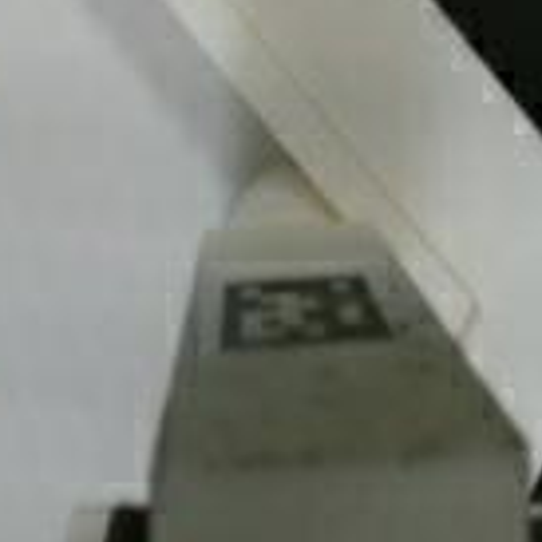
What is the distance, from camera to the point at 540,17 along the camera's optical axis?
5.37 inches

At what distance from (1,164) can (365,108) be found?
0.087 metres

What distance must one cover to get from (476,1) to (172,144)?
0.070 meters

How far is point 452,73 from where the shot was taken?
11.3 centimetres

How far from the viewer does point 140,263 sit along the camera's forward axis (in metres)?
0.148

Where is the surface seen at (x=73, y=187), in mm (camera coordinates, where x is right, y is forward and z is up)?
(-46, 146, 11)

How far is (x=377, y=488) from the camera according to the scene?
6.0cm

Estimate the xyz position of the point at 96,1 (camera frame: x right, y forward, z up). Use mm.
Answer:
(-39, 139, 34)

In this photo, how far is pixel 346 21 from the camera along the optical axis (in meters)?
0.112

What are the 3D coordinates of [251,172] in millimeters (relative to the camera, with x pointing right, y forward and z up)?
(-5, 143, 13)

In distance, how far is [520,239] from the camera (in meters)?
0.117

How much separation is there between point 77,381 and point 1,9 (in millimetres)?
52

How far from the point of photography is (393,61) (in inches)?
4.45

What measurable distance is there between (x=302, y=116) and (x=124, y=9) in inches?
1.92

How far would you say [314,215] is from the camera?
4.88 inches

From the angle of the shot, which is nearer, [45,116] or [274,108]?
[274,108]

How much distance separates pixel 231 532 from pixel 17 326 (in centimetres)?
11.0

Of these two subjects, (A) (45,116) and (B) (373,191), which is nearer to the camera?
(B) (373,191)

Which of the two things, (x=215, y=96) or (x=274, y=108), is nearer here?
(x=274, y=108)

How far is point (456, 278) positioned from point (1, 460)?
0.113 m

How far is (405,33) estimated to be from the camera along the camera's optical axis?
0.367ft
